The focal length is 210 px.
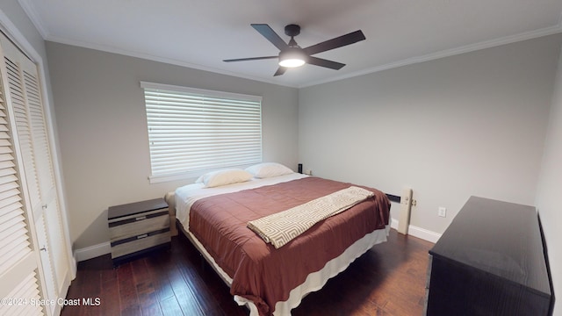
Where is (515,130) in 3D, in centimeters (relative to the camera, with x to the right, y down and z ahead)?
(243, -29, 217)

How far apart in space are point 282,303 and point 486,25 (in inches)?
113

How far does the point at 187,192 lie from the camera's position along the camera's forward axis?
258 cm

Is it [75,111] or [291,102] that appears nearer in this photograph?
[75,111]

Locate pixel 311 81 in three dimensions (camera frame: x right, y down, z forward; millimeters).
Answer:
(577, -1462, 3973)

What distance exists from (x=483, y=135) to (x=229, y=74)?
3429 mm

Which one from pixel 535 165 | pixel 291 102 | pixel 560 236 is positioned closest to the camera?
pixel 560 236

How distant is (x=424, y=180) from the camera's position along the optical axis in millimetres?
2795

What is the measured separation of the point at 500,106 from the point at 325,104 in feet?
7.50

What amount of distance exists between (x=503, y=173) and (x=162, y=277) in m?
3.76

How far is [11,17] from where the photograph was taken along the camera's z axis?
134 centimetres

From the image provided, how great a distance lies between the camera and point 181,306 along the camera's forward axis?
1750mm

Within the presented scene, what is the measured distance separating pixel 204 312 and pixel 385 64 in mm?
3547

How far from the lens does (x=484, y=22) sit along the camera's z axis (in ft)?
5.95

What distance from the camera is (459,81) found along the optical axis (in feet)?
7.98

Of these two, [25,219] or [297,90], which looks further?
[297,90]

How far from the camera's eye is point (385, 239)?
2510mm

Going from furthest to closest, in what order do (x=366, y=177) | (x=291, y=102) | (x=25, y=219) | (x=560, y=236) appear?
(x=291, y=102) → (x=366, y=177) → (x=25, y=219) → (x=560, y=236)

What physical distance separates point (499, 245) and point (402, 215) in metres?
1.84

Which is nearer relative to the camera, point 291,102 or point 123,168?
point 123,168

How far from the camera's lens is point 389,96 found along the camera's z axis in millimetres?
3020

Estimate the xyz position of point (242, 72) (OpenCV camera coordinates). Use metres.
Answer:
(-0.62, -1.39, 3.38)

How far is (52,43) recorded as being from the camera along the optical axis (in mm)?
2092
